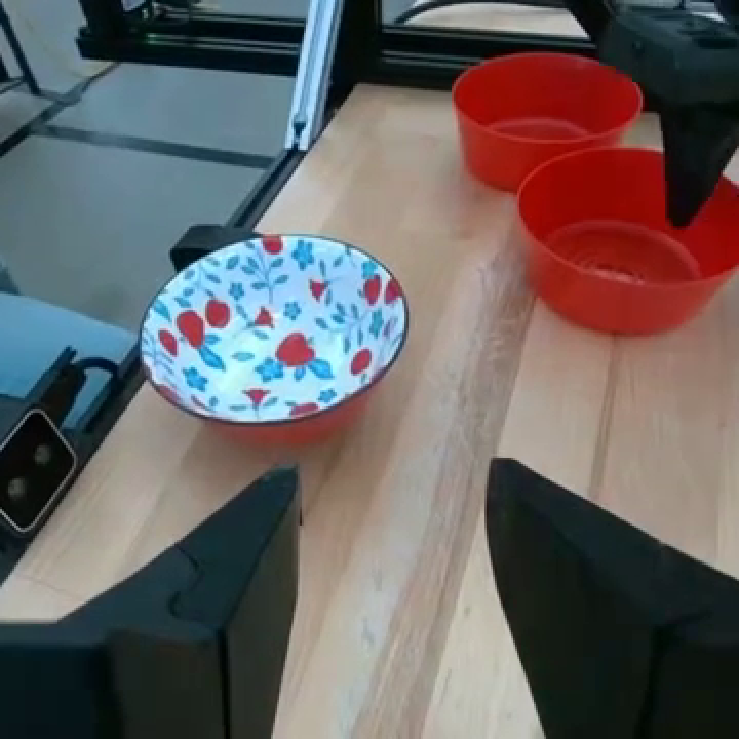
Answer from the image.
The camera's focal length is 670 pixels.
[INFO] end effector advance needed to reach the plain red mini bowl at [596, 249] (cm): 29.4
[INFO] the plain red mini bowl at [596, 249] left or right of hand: right
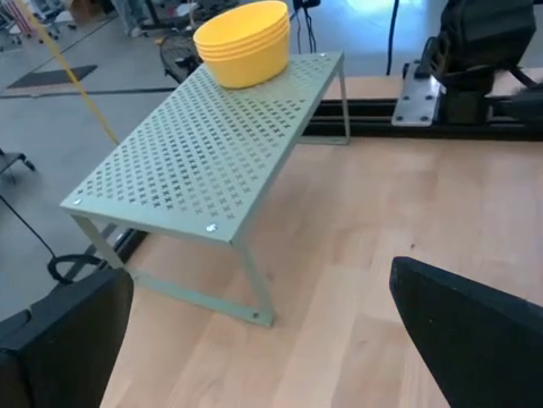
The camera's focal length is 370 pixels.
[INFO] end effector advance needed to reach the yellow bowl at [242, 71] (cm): 37.1
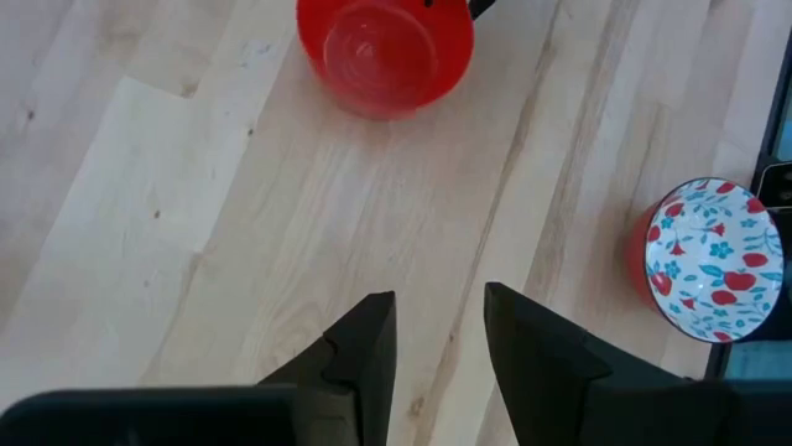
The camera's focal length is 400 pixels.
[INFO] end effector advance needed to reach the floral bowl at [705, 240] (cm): 21.0
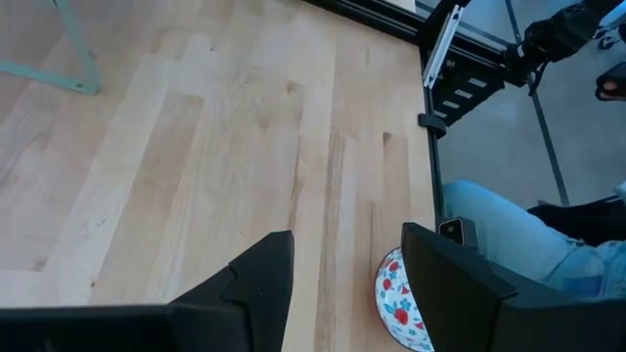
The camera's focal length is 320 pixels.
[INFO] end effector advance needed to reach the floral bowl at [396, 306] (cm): 22.4
